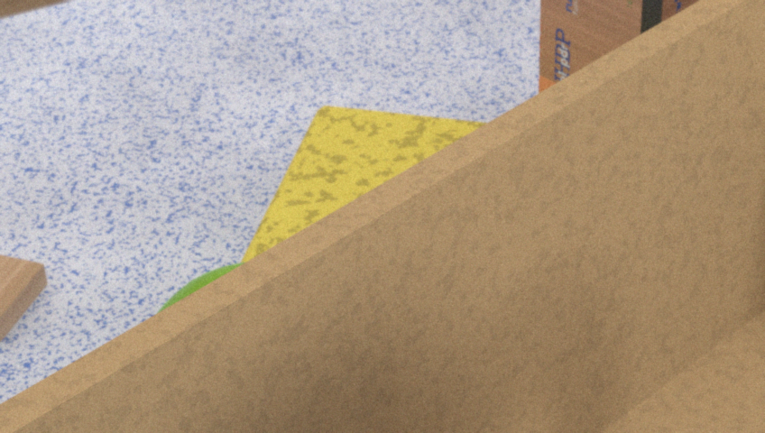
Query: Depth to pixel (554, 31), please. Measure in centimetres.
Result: 52.0 centimeters
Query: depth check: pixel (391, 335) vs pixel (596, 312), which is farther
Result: pixel (596, 312)
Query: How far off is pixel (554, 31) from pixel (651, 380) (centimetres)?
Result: 10.5 centimeters
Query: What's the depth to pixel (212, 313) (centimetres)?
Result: 35.8 centimeters
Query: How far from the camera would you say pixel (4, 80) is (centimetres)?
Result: 66.3 centimeters
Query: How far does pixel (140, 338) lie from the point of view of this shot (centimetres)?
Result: 35.2 centimeters
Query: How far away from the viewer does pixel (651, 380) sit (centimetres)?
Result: 50.3 centimeters
